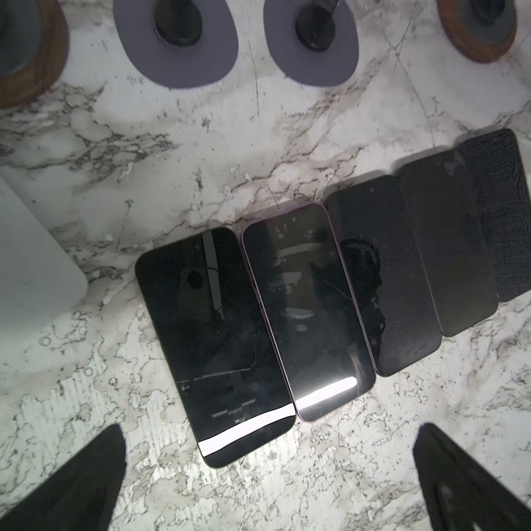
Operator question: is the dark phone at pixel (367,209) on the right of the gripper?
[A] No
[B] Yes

B

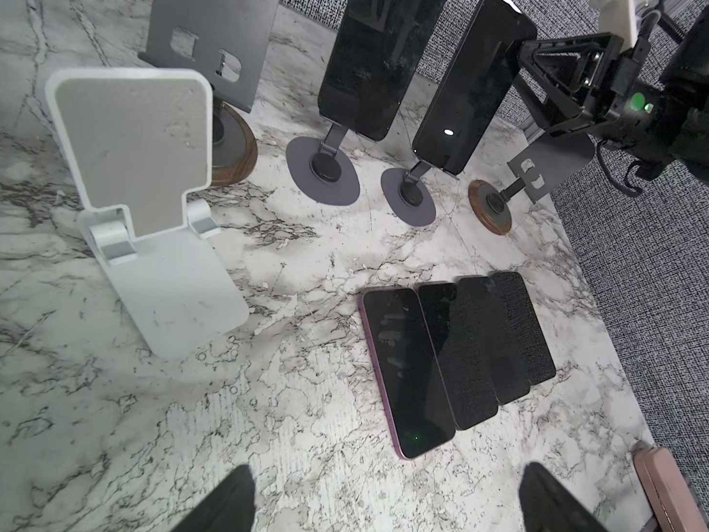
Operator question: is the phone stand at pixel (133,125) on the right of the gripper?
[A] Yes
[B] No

B

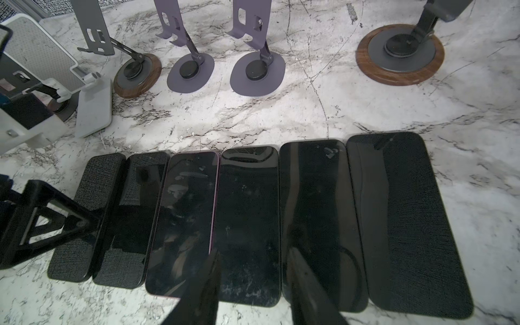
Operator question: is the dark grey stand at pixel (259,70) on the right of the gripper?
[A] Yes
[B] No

A

